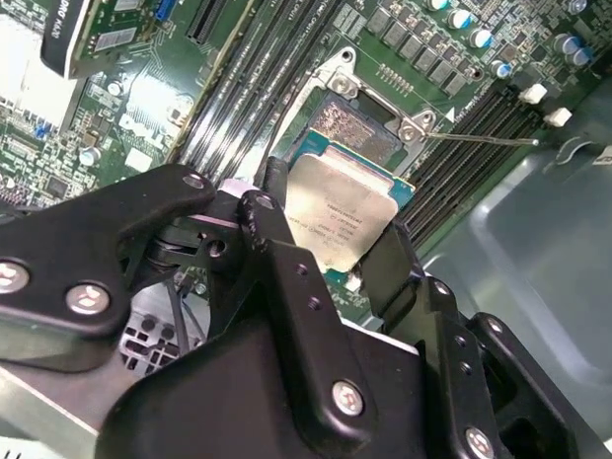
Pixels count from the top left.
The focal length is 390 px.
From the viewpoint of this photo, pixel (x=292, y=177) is 138 millimetres away.
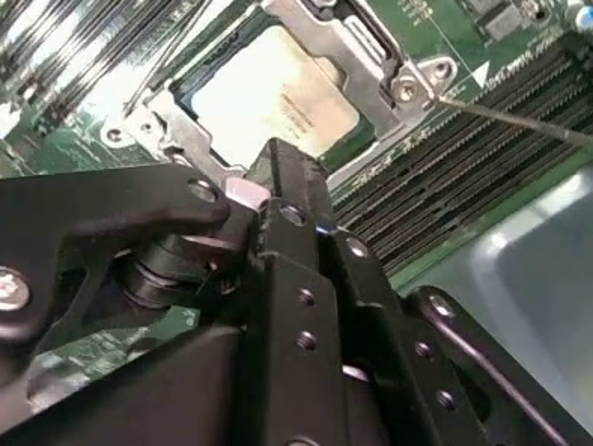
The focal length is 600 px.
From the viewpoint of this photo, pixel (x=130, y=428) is 64 millimetres away.
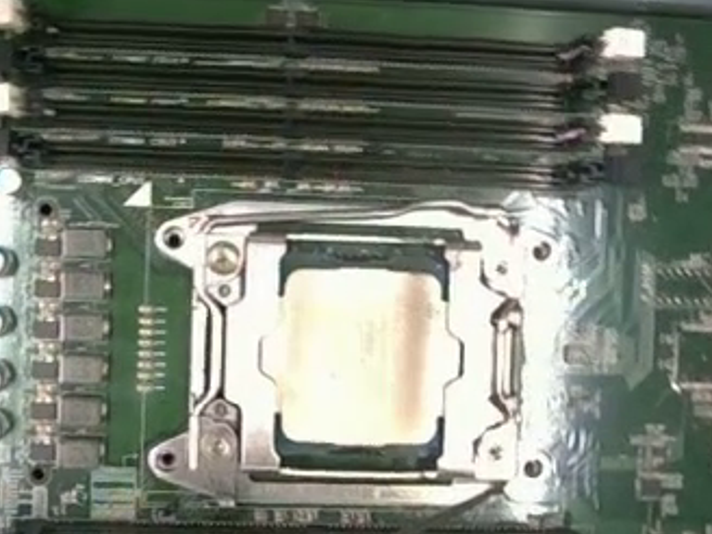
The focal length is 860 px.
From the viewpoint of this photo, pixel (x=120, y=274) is 213 millimetres away.
